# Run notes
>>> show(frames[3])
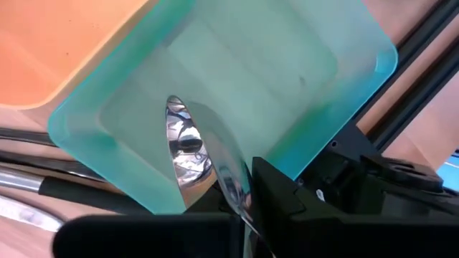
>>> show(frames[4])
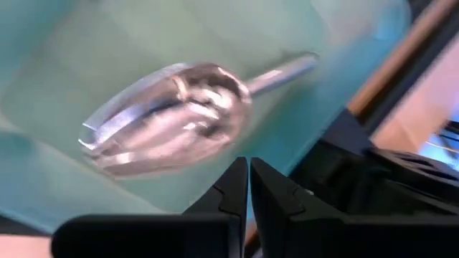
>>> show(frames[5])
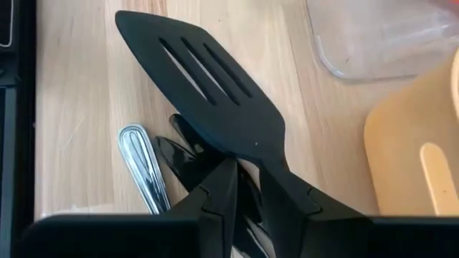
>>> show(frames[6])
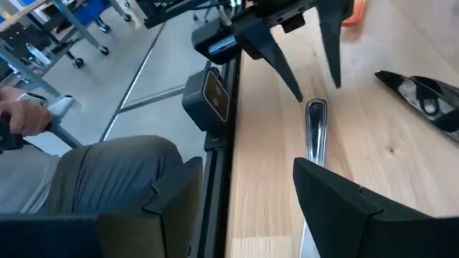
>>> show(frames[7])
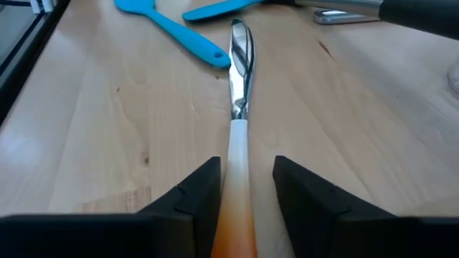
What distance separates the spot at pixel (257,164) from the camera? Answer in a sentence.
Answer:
Seen from the camera, the spot at pixel (257,164) lies at a depth of 4.2 in.
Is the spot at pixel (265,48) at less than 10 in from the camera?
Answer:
yes
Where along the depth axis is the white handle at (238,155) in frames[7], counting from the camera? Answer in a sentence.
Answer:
The scene depth at the white handle at (238,155) in frames[7] is 4.0 in.
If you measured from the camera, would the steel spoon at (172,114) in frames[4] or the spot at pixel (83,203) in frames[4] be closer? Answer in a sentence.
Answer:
Of the steel spoon at (172,114) in frames[4] and the spot at pixel (83,203) in frames[4], the shallower in depth is the steel spoon at (172,114) in frames[4].
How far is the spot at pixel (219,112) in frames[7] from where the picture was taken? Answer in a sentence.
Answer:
The photo places the spot at pixel (219,112) in frames[7] at a depth of 4.8 in.
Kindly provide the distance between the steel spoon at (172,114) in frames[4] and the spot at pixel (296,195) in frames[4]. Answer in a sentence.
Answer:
The distance of the steel spoon at (172,114) in frames[4] from the spot at pixel (296,195) in frames[4] is about 4.1 in.
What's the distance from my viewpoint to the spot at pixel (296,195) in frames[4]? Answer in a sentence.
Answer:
The distance between the lens and the spot at pixel (296,195) in frames[4] is 2.7 in.
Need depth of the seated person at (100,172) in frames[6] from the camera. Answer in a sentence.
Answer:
Looking through the camera, the seated person at (100,172) in frames[6] is about 21.5 in away.
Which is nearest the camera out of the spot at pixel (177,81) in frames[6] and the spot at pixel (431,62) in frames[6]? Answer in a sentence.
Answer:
Of the spot at pixel (431,62) in frames[6] and the spot at pixel (177,81) in frames[6], the one nearer the lens is the spot at pixel (431,62) in frames[6].
